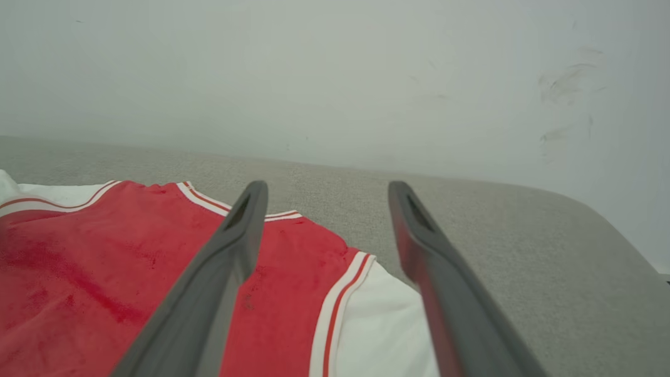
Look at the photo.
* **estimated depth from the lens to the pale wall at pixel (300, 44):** 0.490 metres
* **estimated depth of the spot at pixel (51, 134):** 0.636 metres
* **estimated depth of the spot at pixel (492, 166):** 0.579 metres
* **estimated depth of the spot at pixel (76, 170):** 0.379 metres
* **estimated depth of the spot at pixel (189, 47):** 0.508 metres
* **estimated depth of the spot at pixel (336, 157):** 0.599 metres
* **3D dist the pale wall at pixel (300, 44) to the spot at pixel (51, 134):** 0.606 metres
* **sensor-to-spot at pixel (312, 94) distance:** 0.535 metres
